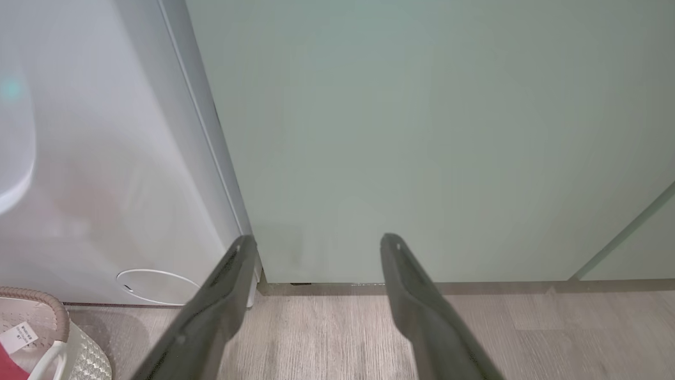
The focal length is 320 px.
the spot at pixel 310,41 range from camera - 20.9 centimetres
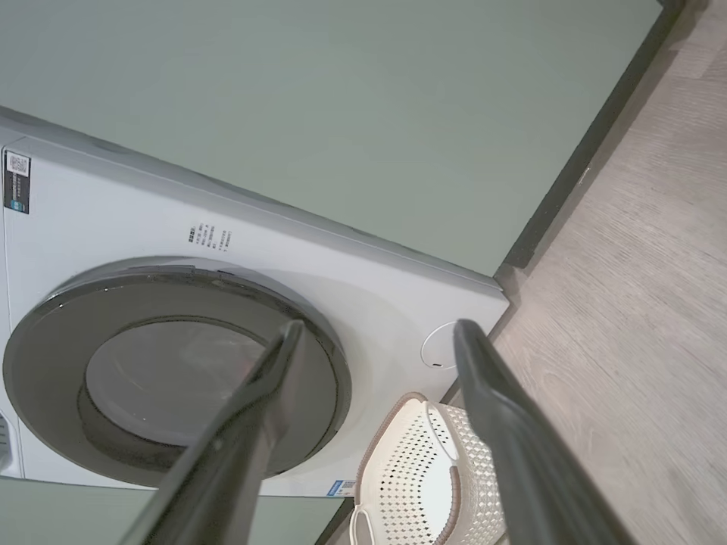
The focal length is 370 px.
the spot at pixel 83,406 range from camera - 58.4 centimetres
